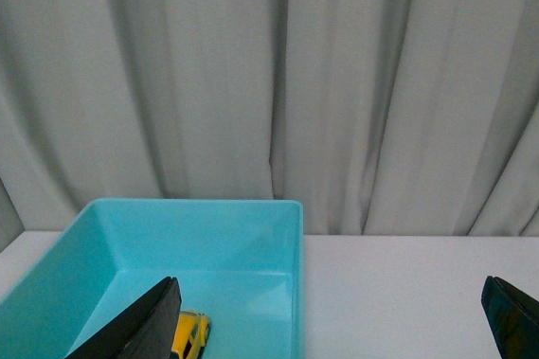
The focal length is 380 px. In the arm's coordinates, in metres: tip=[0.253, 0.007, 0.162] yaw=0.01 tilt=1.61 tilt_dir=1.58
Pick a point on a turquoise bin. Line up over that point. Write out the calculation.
Turquoise bin: at (263, 251)
Where the gripper would land: below the picture
Offset right in the picture ≈ -0.038 m
Offset up in the picture ≈ 0.301 m
Picture right, in the arm's axes = (cos(yaw), sin(yaw)) = (cos(0.01), sin(0.01)) = (1.000, 0.010)
Picture up, in the arm's axes = (-sin(yaw), cos(yaw)) = (-0.010, 1.000)
Move = offset right * picture right + offset up * picture up = -0.038 * (1.000, 0.010) + 0.301 * (-0.010, 1.000) = (-0.041, 0.301) m
Target = tip + move = (0.253, 0.007) + (-0.041, 0.301) = (0.212, 0.308) m
Distance to move = sqrt((-0.041)^2 + 0.301^2) = 0.304 m
Lined up before moving (within 0.02 m)? 0.304 >= 0.02, so no
